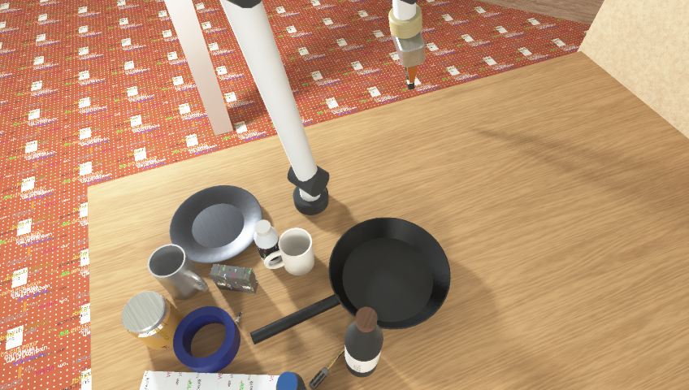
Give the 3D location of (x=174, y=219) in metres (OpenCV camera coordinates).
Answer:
(-0.379, 0.055, 0.894)

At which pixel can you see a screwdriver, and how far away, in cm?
(322, 373), 70.9 cm

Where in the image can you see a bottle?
[266,240]

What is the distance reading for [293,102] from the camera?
64.8 centimetres

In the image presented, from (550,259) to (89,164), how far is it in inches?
89.03

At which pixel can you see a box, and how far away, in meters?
(234, 279), 0.761 meters

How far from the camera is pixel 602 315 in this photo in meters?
0.782

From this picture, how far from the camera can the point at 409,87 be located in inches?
41.01

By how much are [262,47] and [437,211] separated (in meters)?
0.561

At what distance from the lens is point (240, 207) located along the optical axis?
0.926 metres

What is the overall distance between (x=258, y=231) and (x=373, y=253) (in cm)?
25.0

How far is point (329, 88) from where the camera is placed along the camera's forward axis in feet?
8.279

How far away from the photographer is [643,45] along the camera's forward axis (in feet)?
3.587

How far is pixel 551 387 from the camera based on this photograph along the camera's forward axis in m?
0.707

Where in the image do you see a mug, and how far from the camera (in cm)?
(293, 247), 85.9 cm

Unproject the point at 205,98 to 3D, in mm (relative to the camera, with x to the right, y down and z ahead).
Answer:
(-720, -498, 2075)

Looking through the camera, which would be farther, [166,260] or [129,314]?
[166,260]

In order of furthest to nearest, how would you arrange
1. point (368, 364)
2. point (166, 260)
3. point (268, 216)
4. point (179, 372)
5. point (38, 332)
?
point (38, 332), point (268, 216), point (166, 260), point (179, 372), point (368, 364)

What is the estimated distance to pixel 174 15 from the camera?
1.704 metres

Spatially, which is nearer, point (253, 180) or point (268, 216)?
point (268, 216)

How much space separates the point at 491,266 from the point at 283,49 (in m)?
2.360
